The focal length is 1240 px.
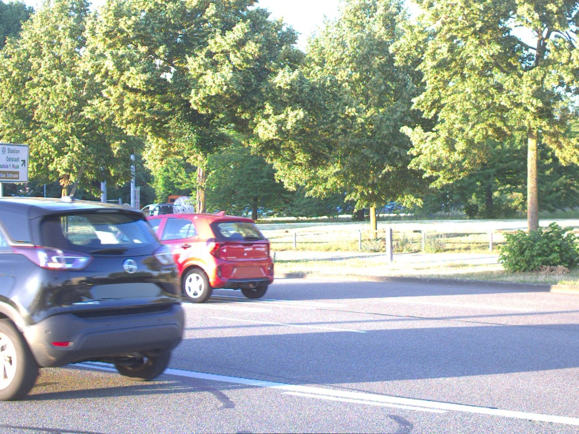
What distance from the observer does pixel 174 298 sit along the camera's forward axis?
31.1ft

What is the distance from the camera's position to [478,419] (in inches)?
360

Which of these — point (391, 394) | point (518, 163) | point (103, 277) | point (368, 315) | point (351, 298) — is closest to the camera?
point (103, 277)

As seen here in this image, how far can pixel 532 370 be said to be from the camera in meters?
11.8

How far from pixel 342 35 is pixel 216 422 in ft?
105

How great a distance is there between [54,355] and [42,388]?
10.1 inches

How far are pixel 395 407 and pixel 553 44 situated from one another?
1914 centimetres

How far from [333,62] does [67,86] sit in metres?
10.2

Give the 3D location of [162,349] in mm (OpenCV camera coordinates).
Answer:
(-962, 996, 9381)

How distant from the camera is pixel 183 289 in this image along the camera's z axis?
31.6ft

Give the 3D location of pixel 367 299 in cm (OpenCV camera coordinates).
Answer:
(135, 142, 2150)

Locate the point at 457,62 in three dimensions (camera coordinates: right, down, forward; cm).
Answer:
(359, -329, 2654)

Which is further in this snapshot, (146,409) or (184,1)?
(184,1)

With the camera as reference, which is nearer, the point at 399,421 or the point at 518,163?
the point at 399,421

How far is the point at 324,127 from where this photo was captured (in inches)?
1344

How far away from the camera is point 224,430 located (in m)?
8.54

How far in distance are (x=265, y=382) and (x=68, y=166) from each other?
35499 mm

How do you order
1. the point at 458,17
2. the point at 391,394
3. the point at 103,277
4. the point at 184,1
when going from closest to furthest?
the point at 103,277
the point at 391,394
the point at 458,17
the point at 184,1

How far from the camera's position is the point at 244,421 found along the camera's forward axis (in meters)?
8.94

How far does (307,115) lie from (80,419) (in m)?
23.6

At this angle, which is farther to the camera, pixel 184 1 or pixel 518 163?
pixel 518 163

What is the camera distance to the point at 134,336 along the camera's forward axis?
9.13m

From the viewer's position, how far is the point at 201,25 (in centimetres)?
3341
